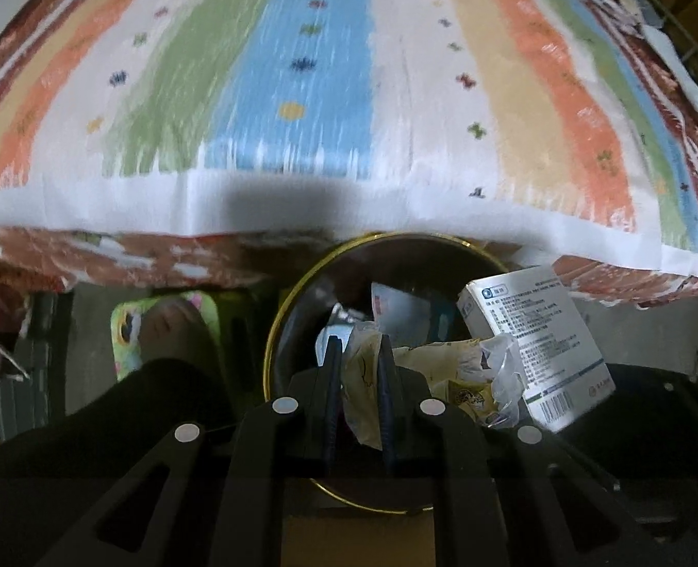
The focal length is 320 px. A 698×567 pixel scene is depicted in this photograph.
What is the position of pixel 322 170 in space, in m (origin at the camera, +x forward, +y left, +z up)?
(0.206, 0.018, 0.076)

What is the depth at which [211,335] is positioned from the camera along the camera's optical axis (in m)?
0.47

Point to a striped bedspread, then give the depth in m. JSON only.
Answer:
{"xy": [300, 84], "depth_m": 0.212}

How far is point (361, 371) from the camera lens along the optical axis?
0.12 m

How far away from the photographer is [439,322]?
0.988 feet

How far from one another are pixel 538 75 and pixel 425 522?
1.627ft

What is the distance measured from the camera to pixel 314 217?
227 mm

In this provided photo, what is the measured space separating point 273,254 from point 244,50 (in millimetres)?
195

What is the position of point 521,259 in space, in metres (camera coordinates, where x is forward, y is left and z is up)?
(0.282, -0.172, 0.023)

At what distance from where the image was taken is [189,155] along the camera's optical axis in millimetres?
194

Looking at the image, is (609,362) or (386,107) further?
(609,362)

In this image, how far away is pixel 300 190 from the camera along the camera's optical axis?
0.21 metres

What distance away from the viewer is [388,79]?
0.22m

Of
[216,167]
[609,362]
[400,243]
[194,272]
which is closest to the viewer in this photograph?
[216,167]

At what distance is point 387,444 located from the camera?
70 mm

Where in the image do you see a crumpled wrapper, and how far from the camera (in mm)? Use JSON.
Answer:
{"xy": [365, 384], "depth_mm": 119}

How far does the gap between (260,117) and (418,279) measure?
0.672 feet

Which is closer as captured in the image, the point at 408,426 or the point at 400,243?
the point at 408,426

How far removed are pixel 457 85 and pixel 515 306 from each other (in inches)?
7.76
